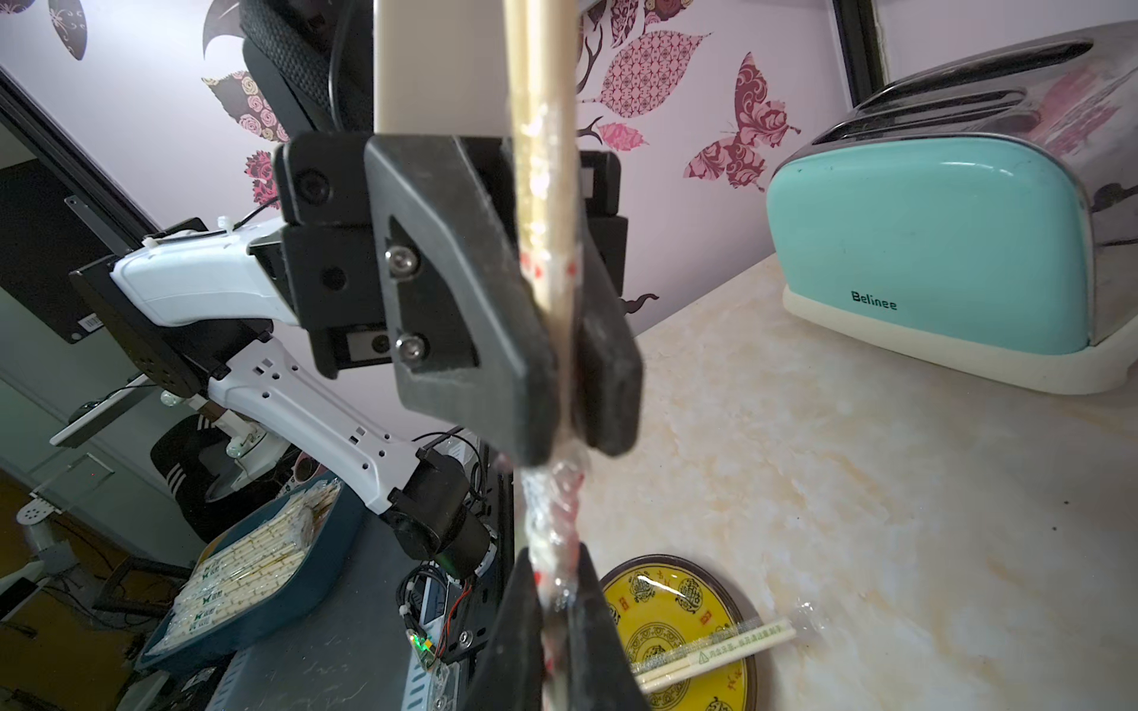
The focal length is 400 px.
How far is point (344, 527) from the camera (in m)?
0.654
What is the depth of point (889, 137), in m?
0.313
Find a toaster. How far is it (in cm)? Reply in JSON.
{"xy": [954, 213], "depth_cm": 28.3}
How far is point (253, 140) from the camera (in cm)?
55.8
